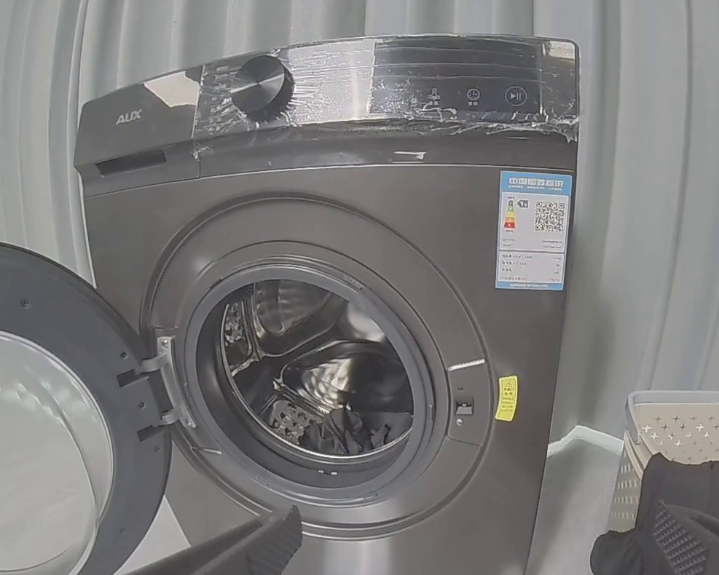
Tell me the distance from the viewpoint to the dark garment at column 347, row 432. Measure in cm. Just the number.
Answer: 67.6
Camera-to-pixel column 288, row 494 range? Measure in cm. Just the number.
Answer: 50.7
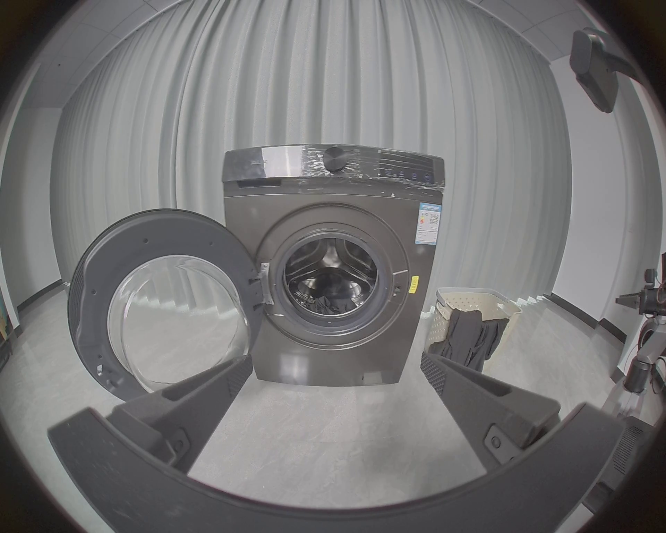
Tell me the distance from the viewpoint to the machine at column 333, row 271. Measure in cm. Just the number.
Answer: 84.0
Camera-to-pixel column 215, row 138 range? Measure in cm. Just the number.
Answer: 79.5
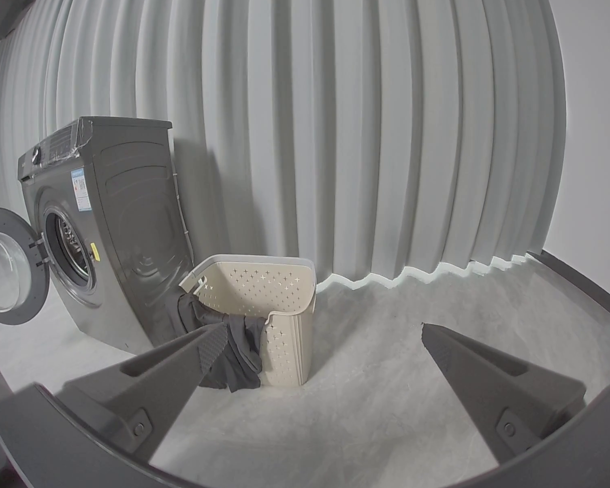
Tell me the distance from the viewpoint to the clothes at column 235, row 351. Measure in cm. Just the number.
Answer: 51.5
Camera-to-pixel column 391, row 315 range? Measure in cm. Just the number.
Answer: 89.9
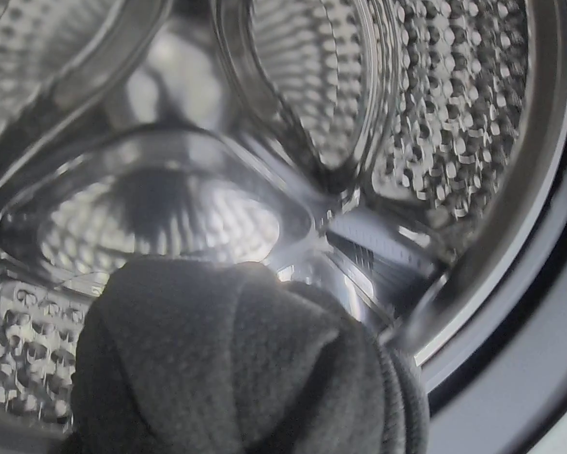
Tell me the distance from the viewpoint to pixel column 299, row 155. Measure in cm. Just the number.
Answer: 30.5
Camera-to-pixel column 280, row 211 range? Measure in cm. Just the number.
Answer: 33.6
